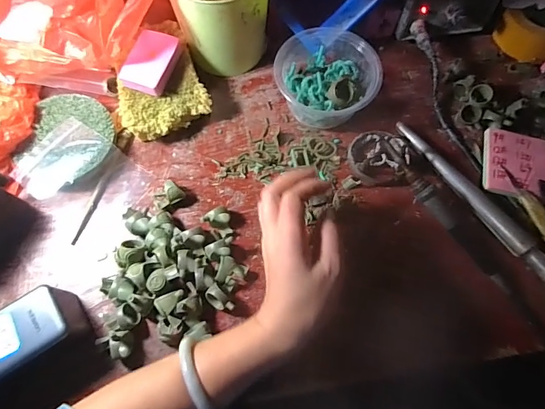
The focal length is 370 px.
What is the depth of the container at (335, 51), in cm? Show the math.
Edge pixels: (273, 77), (383, 77)
True size ≈ 12.5 cm
Apparent size = 383 - 273 = 110 px
Depth = focal length * true size / apparent size = 370 * 12.5 / 110 = 42.0 cm
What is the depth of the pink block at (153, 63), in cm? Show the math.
Edge pixels: (164, 33), (136, 90)
True size ≈ 7.0 cm
Apparent size = sqrt((164 - 136)^2 + (90 - 33)^2) = 64 px
Depth = focal length * true size / apparent size = 370 * 7.0 / 64 = 40.5 cm
